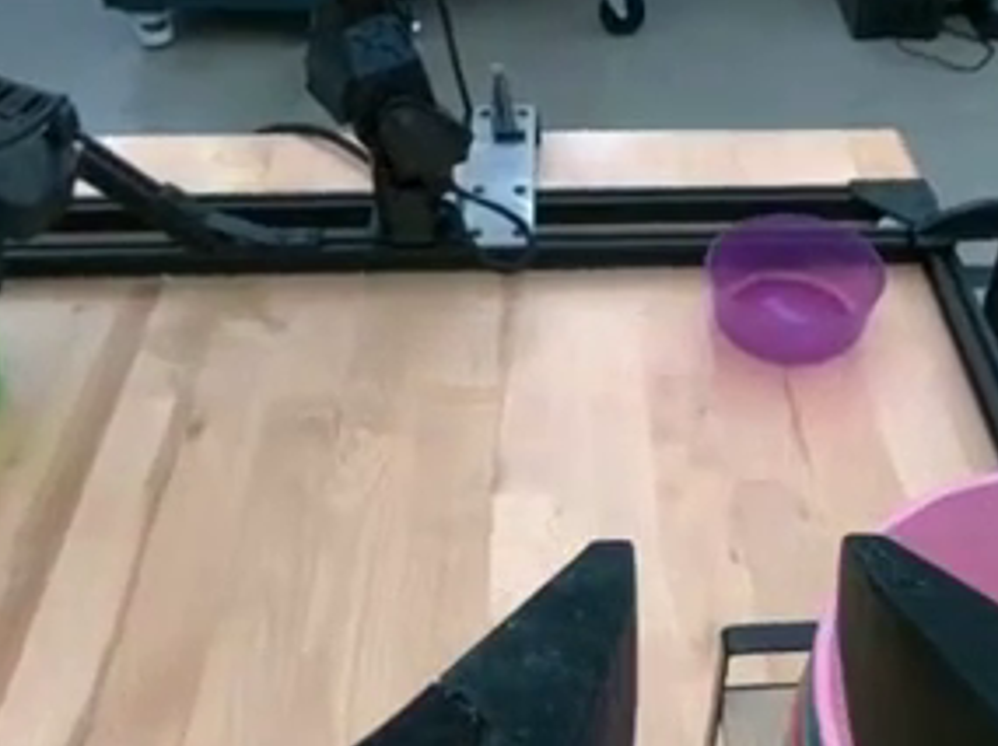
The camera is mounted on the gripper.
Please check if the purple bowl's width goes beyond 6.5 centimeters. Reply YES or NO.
YES
